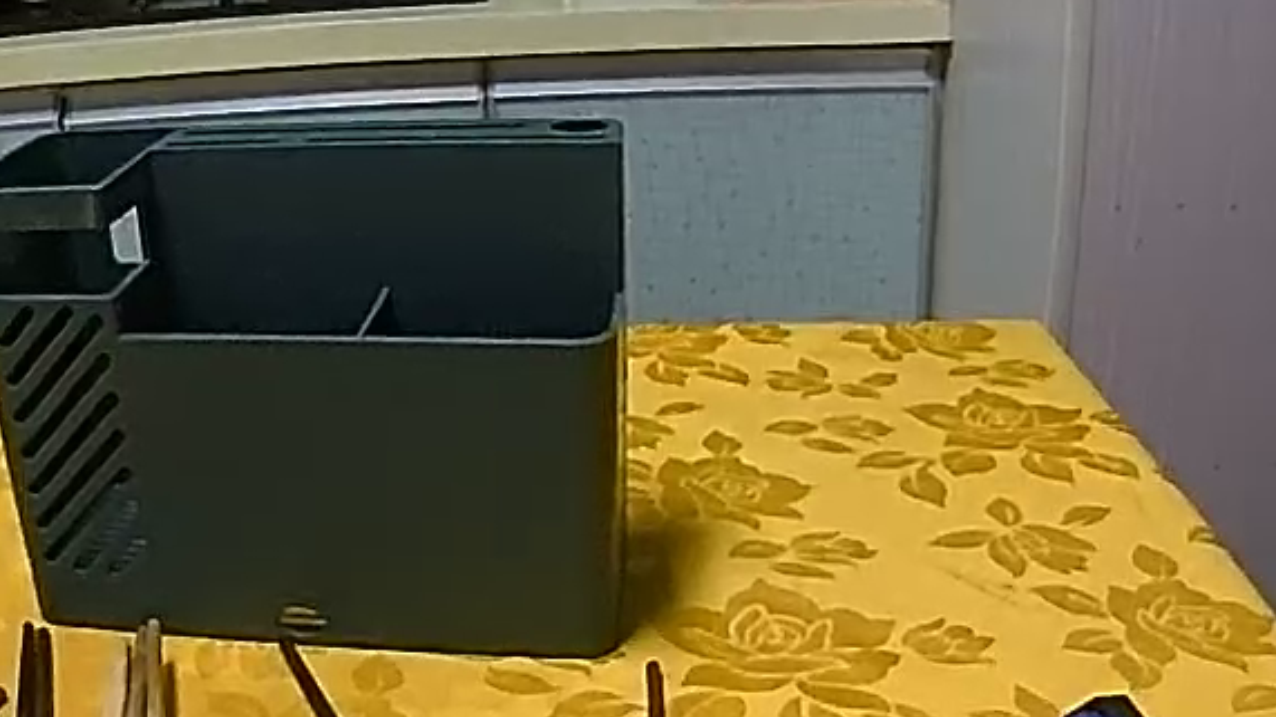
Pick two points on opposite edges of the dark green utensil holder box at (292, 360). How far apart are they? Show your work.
True size ≈ 17.0 cm
Endpoints: (292, 128), (292, 637)
Size in pixels = 637 - 128 = 509 px
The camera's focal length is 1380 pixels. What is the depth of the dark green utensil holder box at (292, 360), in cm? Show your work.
Depth = focal length * true size / size in pixels = 1380 * 17.0 / 509 = 46.1 cm
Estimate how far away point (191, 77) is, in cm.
112.5
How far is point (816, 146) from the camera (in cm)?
113.0
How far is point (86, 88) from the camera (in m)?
1.12
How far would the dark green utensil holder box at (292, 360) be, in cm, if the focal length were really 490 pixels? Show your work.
Depth = focal length * true size / size in pixels = 490 * 17.0 / 509 = 16.4 cm
